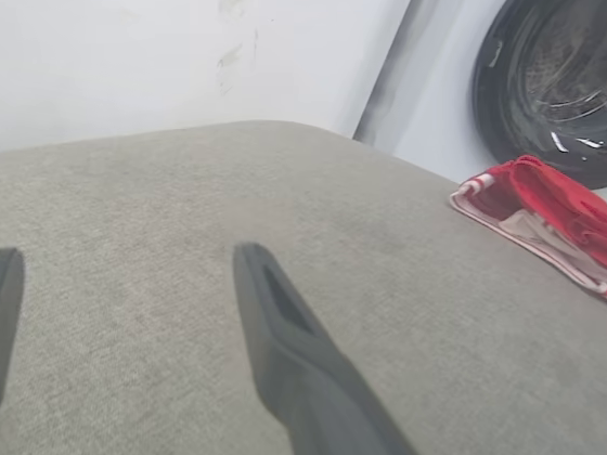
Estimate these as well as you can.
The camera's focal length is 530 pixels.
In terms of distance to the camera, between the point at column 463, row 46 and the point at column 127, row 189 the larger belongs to the point at column 463, row 46.
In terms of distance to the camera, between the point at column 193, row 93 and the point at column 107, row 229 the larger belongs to the point at column 193, row 93.
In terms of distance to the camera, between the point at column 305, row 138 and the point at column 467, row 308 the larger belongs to the point at column 305, row 138.
